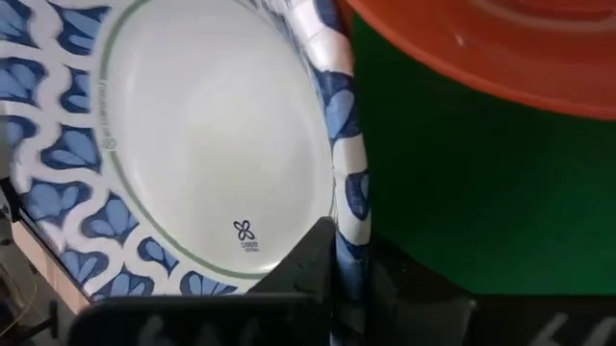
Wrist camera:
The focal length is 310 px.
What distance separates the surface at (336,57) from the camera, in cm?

6.8 centimeters

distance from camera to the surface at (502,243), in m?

0.118 meters

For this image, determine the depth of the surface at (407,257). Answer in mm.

75 millimeters

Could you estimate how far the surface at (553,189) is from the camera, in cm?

10.4 centimeters

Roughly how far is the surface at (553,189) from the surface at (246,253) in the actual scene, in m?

0.133 meters

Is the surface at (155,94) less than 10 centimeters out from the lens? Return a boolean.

false

